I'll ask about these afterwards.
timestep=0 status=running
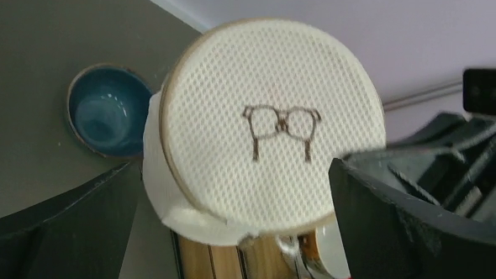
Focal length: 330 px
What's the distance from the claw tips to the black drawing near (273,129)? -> 8.4 centimeters.
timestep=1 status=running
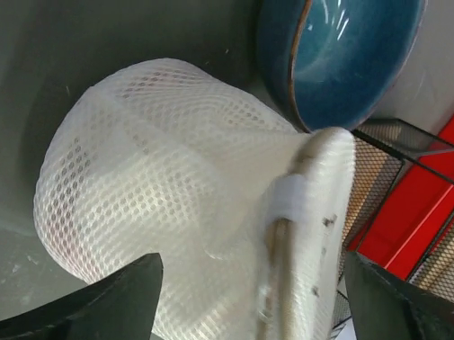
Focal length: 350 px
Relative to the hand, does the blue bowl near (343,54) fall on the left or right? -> Right.
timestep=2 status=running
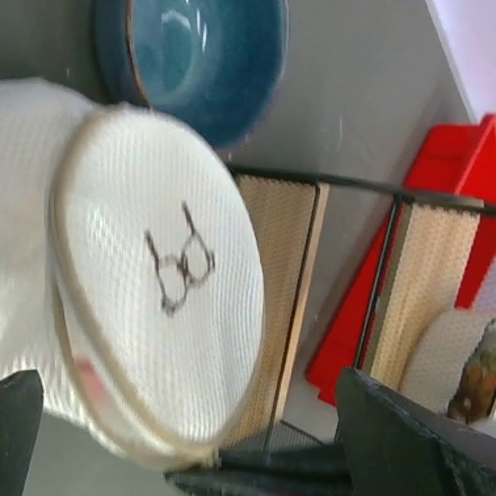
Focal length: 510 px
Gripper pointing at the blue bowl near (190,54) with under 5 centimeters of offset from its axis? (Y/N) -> Y.
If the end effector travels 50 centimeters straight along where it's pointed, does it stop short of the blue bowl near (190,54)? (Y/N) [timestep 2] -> N.
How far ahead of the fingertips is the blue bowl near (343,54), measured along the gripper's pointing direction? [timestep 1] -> 22.3 centimeters.
